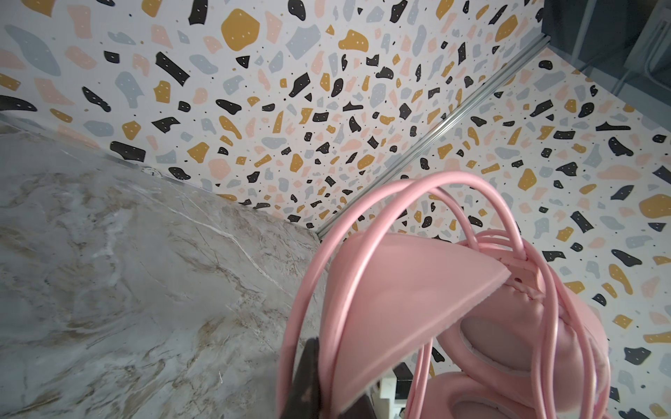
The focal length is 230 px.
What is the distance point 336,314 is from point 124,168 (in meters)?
0.576

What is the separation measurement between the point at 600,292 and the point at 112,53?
3.589 feet

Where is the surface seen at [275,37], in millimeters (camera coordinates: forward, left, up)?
(448, 106, 327)

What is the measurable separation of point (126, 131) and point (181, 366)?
0.422m

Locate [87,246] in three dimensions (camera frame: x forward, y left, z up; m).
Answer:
(0.341, 0.353, -0.034)

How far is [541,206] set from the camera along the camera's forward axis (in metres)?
0.663

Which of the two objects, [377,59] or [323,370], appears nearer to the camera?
[323,370]

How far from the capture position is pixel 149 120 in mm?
464

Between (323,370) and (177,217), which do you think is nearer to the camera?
(323,370)

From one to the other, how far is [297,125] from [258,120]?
10.2 centimetres

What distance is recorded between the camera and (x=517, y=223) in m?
0.684

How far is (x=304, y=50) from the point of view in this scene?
0.486 m

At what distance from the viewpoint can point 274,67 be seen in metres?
0.485

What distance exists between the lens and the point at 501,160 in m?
0.732

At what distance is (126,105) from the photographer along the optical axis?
431 mm

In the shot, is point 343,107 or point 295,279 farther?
point 295,279

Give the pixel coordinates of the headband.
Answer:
(399, 290)

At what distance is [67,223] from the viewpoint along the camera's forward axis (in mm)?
338
